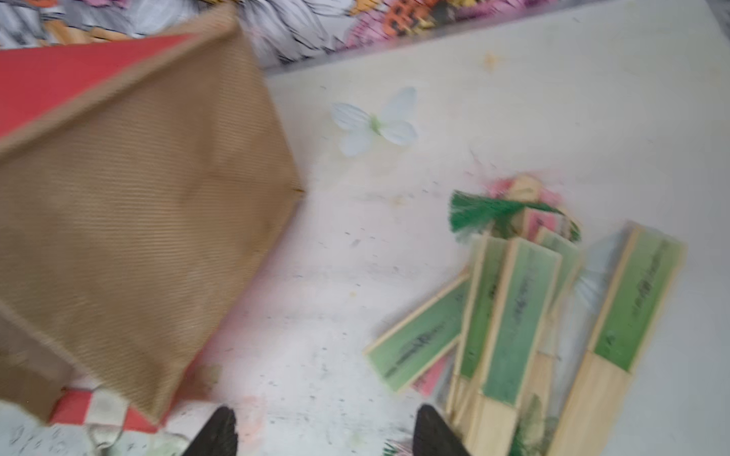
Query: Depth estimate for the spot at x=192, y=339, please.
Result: 0.248 metres
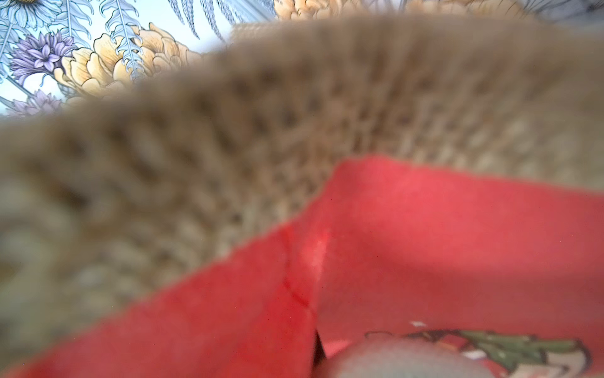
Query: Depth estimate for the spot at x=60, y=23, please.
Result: 0.478 metres
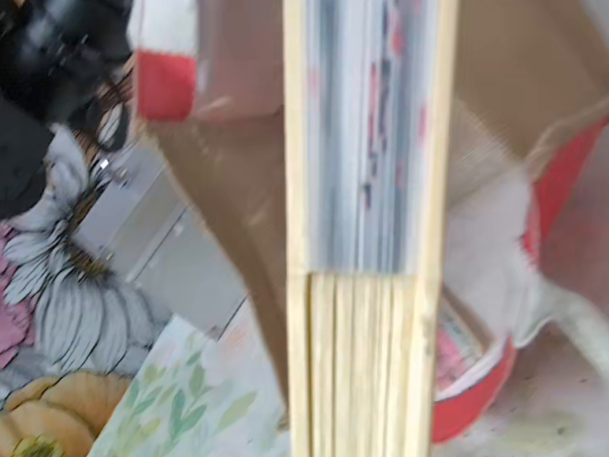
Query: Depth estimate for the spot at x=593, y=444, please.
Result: 0.269 metres
